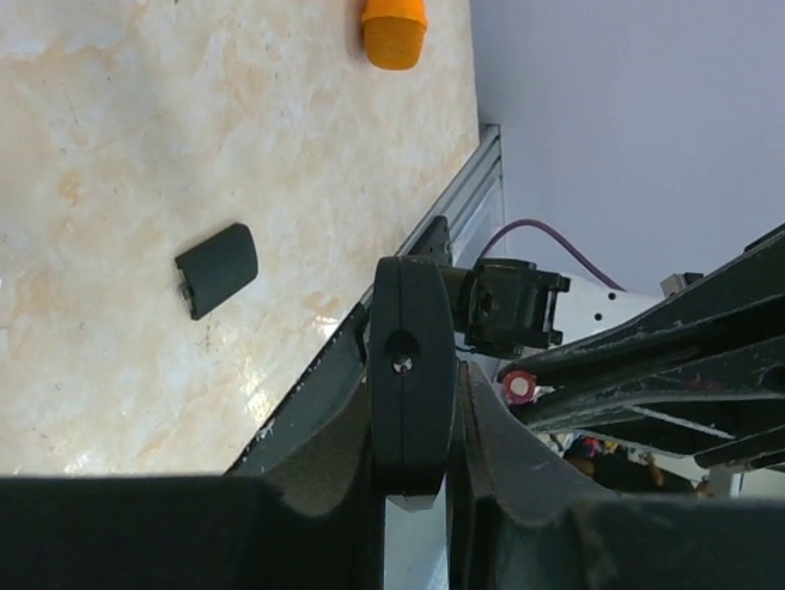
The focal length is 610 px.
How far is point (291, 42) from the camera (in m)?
0.391
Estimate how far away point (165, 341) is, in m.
0.329
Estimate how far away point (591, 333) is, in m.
0.516
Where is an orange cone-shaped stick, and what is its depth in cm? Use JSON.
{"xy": [393, 17], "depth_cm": 44.1}
